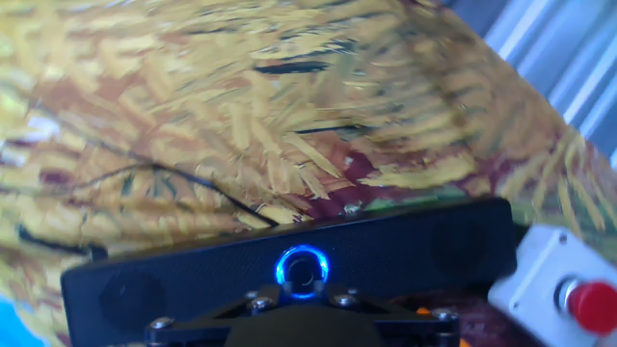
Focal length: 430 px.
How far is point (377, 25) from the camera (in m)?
0.374
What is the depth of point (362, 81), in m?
0.371
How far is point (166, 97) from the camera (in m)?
0.351
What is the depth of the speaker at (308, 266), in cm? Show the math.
True span ~ 29.7 cm
Opposite edges: (66, 308), (513, 232)
Span in pixels = sqrt((513 - 66)**2 + (308 - 232)**2) = 453 px
Distance from the camera = focal length * true span / span in pixels = 430 * 29.7 / 453 = 28.2 cm
